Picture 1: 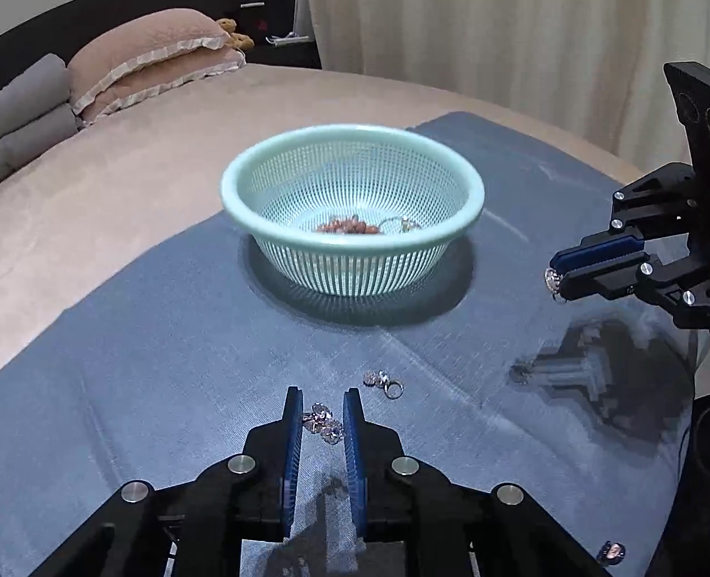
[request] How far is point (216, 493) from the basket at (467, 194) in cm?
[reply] 24 centimeters.
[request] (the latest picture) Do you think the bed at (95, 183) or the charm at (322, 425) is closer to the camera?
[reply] The charm.
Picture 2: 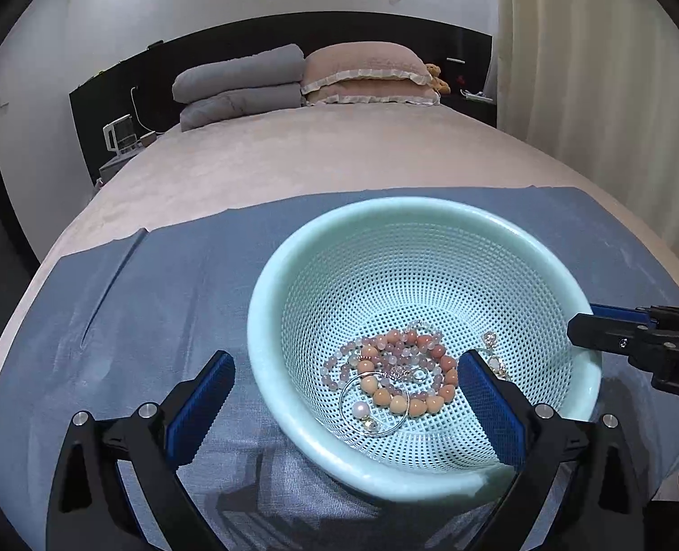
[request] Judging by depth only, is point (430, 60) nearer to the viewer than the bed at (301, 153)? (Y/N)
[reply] N.
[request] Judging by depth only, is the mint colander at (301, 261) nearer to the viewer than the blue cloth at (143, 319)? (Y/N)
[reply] Y.
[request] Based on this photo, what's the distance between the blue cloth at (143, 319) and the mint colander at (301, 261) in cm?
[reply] 19 centimeters.
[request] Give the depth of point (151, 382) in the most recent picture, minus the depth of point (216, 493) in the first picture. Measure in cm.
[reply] 12 centimeters.
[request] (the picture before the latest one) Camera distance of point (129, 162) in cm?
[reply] 49 centimeters.
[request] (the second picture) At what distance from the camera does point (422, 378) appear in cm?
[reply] 18 centimeters.
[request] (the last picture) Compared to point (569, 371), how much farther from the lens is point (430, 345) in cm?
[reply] 8 centimeters.
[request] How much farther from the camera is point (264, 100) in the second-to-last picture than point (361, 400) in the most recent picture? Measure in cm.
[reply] 52 centimeters.
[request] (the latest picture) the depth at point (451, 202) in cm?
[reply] 22 centimeters.
